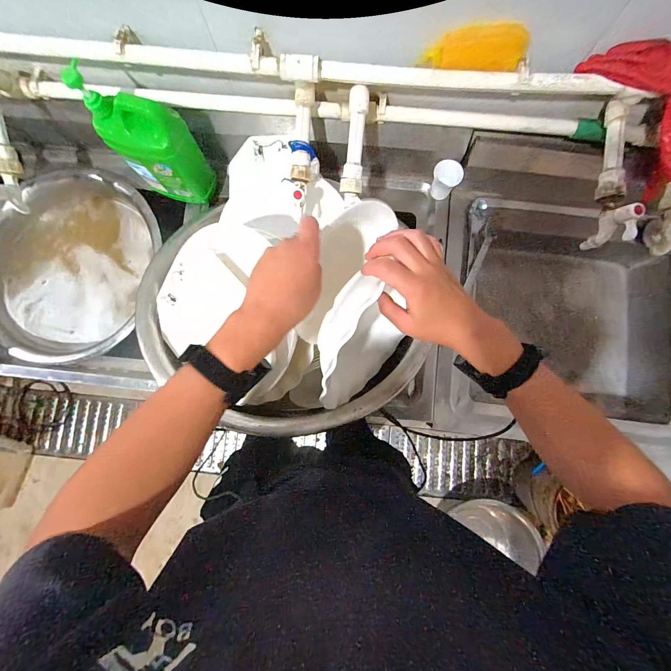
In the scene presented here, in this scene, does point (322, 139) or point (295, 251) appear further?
point (322, 139)

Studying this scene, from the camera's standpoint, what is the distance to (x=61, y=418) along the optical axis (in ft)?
4.882

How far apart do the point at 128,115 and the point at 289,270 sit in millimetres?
457

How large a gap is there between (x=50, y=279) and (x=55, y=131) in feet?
1.111

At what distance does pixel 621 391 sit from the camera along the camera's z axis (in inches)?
31.75

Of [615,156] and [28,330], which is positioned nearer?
[615,156]

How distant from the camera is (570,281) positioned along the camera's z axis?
2.788ft

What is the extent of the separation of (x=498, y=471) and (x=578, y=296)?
91.7 cm

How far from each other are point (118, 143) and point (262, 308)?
0.529 metres

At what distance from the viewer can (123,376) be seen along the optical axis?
0.728m

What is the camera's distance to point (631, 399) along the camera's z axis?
788mm

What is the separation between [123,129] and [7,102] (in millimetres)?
355

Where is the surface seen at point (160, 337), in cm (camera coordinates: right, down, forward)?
(-31.7, 0.4, 57.7)

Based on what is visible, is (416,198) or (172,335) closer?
(172,335)

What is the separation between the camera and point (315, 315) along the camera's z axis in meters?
0.484

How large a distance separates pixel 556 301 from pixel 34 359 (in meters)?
1.278

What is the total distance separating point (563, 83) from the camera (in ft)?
1.640

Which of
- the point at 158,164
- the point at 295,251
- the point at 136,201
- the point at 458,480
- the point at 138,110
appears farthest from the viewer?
the point at 458,480

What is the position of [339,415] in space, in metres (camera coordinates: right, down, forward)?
(0.006, 0.127, 0.503)

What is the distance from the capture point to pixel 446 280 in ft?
1.180

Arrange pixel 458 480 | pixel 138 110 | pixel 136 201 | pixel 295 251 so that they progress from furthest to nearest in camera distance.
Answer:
pixel 458 480 → pixel 136 201 → pixel 138 110 → pixel 295 251

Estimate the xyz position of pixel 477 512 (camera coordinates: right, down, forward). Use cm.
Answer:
(62.3, 77.6, 139.6)

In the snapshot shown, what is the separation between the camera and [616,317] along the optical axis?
0.857 meters
